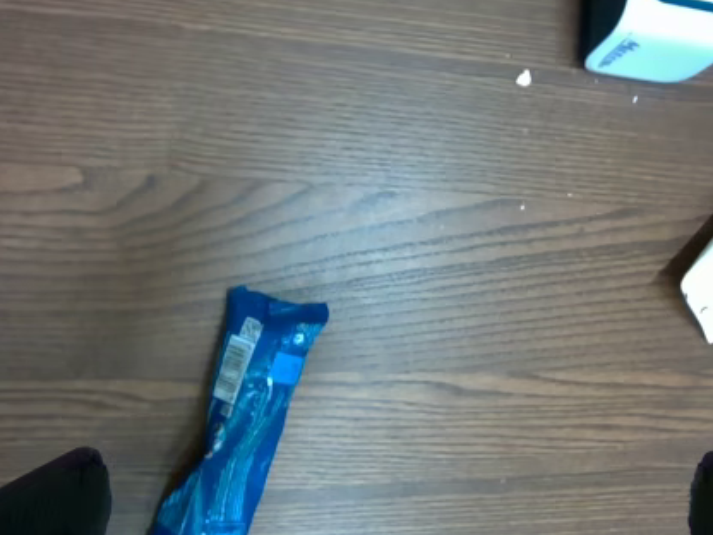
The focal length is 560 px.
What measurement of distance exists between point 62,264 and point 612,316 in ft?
1.19

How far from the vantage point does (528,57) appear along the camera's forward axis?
0.39 metres

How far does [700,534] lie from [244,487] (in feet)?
0.92

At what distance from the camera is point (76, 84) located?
1.103 feet

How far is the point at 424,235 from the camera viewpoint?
14.52 inches

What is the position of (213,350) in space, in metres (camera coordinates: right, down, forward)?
(-0.087, 0.051, 0.345)

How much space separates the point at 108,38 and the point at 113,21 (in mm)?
11

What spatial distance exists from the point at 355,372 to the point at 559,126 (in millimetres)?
223

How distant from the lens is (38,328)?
329 millimetres

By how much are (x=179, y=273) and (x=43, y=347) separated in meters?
0.09

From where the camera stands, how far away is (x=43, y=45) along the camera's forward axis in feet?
1.09

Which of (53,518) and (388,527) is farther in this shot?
(388,527)

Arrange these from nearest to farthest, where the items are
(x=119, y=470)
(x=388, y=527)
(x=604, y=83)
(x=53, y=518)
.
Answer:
(x=53, y=518) < (x=119, y=470) < (x=388, y=527) < (x=604, y=83)

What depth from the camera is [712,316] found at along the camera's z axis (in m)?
0.39

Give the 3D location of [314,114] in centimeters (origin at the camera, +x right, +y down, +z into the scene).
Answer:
(-2.6, -9.7, 35.9)

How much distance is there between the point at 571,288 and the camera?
386 mm

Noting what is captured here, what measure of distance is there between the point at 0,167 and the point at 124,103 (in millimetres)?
76

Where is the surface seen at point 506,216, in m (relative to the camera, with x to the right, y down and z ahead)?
(0.104, -0.035, 0.379)

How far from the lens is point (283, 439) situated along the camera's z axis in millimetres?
351

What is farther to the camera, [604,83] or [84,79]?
[604,83]

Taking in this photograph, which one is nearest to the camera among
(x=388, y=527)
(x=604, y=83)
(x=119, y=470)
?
(x=119, y=470)

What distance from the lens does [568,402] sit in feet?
1.26
